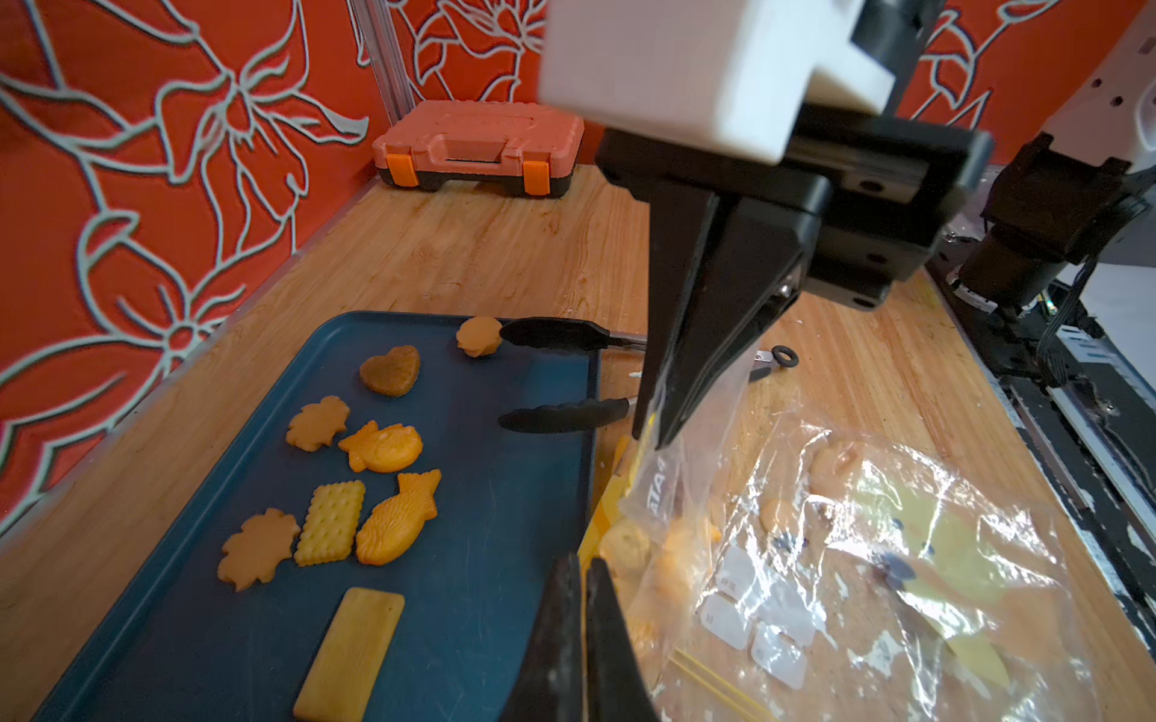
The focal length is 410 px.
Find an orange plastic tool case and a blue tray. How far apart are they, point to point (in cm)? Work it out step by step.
Orange plastic tool case: at (512, 144), depth: about 54.5 cm
Blue tray: at (194, 650), depth: about 22.7 cm
Gap across the image: about 43.4 cm
Depth gap = 54.5 - 22.7 = 31.8 cm
Straight-line distance = sqrt(gap across the image^2 + depth gap^2) = sqrt(43.4^2 + 31.8^2) = 53.8 cm
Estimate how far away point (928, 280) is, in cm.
43.9
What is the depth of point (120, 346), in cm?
35.2
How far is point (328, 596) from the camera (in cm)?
24.3
